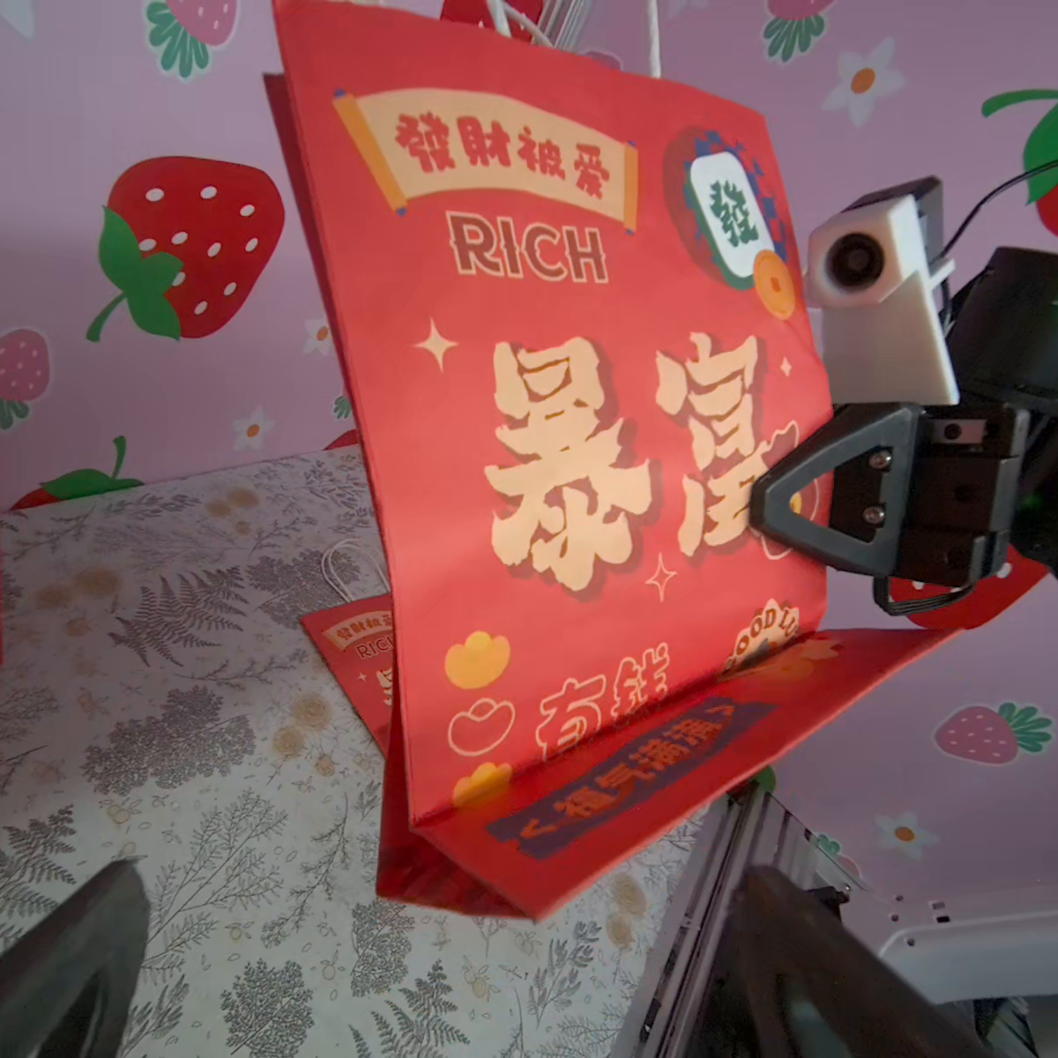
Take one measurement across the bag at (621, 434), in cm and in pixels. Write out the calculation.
Real size ≈ 20.7 cm
Edge pixels: (575, 55), (670, 827)
Size in the image = √((670 − 575)² + (827 − 55)²) = 778 px
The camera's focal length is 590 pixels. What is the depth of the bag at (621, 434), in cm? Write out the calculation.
Depth = focal length × real size / size in the image = 590 × 20.7 / 778 = 15.7 cm
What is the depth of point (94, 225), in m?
0.481
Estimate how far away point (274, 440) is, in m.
0.799
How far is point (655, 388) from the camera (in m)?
0.182
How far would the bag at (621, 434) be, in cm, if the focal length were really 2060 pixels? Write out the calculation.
Depth = focal length × real size / size in the image = 2060 × 20.7 / 778 = 54.8 cm
